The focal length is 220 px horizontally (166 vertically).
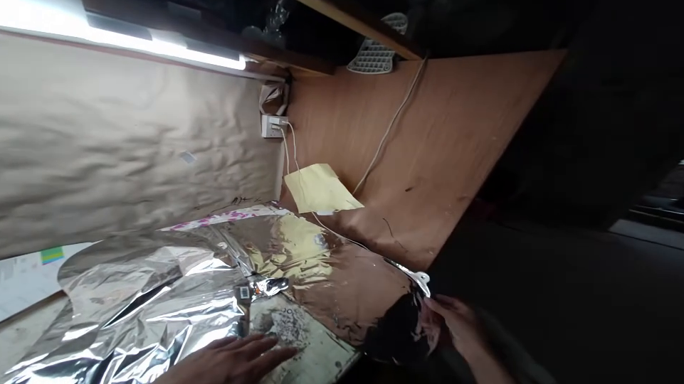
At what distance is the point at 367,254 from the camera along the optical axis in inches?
24.80

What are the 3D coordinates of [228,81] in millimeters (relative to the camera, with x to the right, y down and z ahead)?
(-287, -373, 513)

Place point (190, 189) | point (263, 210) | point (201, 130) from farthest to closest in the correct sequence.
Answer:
point (263, 210) → point (190, 189) → point (201, 130)

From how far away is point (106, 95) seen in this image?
0.32 metres

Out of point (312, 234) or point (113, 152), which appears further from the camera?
point (312, 234)

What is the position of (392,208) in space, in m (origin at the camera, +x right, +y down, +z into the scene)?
(0.122, 0.056, 0.596)

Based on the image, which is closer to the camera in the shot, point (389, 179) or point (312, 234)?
point (389, 179)

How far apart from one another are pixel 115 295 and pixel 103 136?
1.293 ft

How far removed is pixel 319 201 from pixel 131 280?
1.665 ft

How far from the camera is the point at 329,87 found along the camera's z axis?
58.0 cm

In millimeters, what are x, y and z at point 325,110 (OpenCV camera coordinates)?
(-49, -300, 608)

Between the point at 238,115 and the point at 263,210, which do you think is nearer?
the point at 238,115

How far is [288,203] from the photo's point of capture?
0.83 m

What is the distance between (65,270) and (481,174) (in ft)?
2.81

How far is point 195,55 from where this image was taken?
30.2 cm

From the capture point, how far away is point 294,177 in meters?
0.71

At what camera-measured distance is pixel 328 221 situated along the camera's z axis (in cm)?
73.3

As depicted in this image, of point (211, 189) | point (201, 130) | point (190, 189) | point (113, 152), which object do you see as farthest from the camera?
point (211, 189)

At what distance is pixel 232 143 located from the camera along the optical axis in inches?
23.71

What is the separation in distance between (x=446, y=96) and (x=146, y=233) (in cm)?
84.9

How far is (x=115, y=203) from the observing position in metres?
0.45

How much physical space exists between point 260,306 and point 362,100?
62.9 centimetres

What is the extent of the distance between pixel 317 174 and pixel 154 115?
16.24 inches
